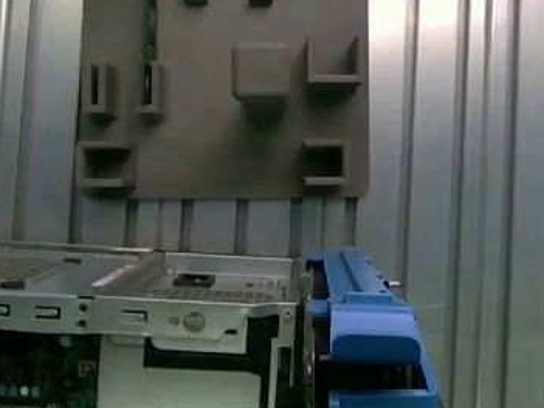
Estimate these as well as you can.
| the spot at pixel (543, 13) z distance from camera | 45 centimeters. |
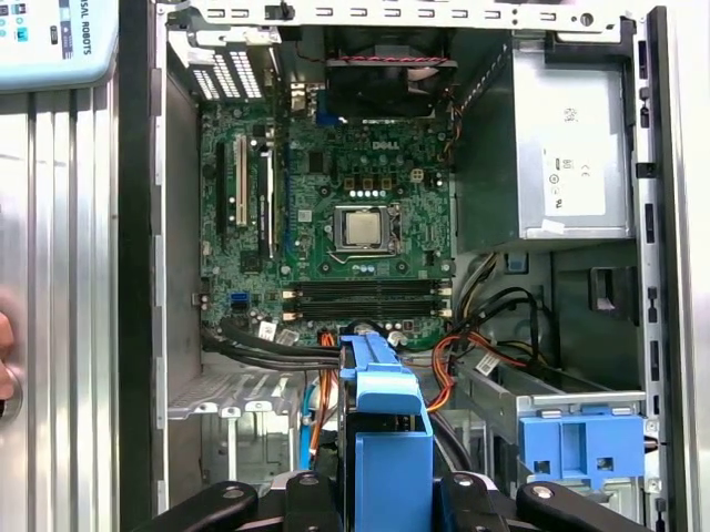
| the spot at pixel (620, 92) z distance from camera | 30 centimeters. |
